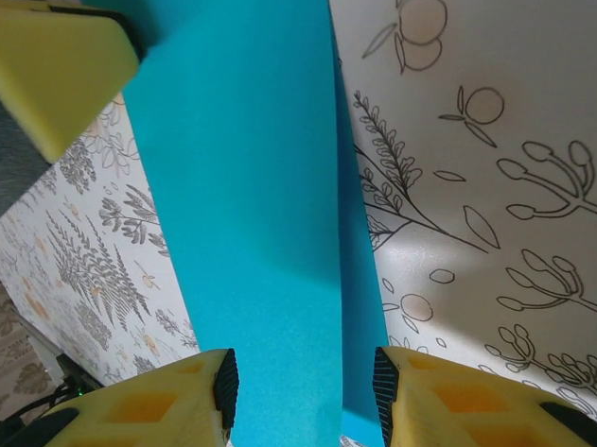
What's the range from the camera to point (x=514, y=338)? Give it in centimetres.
Its depth is about 8.7 cm.
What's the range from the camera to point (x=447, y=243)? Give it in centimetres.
Its depth is about 8.7 cm.
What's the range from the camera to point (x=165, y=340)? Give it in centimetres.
Its depth is about 23.3 cm.
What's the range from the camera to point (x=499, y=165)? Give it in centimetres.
Its depth is about 7.3 cm.
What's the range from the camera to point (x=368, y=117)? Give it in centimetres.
Its depth is about 8.5 cm.
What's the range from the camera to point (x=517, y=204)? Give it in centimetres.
Its depth is about 7.4 cm.
